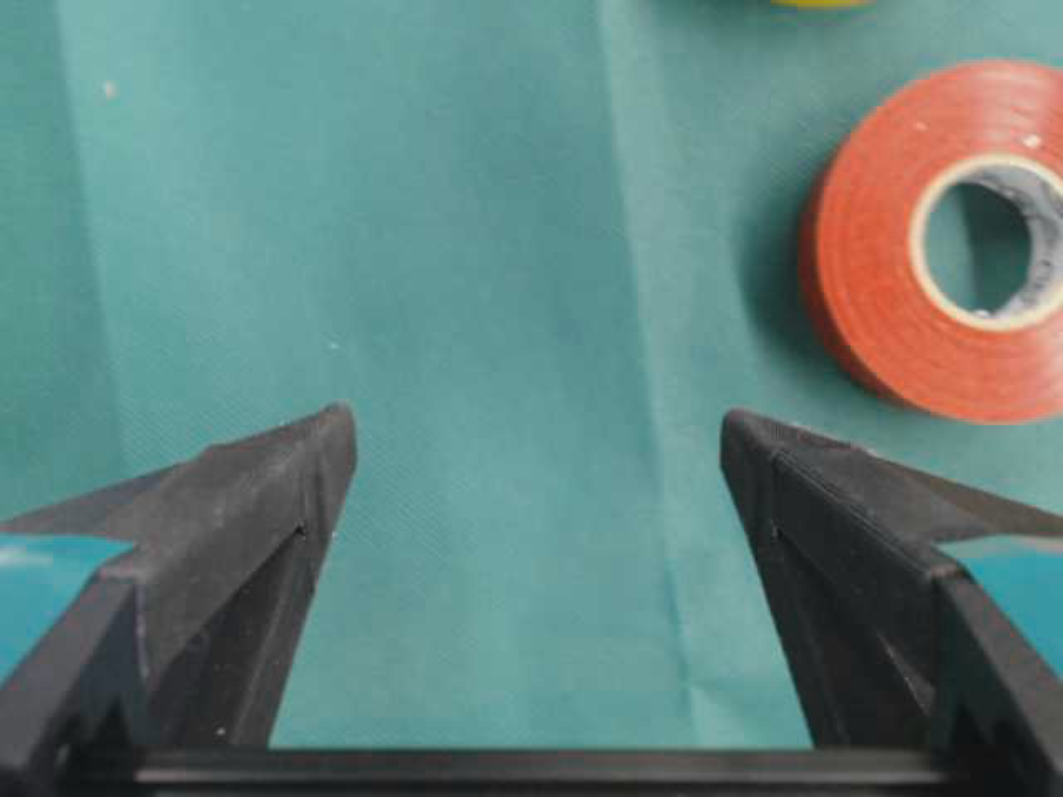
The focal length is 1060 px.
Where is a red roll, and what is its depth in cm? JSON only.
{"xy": [980, 123], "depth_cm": 21.5}
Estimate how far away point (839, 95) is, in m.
0.234
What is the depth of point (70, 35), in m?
0.230
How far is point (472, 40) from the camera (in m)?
0.233
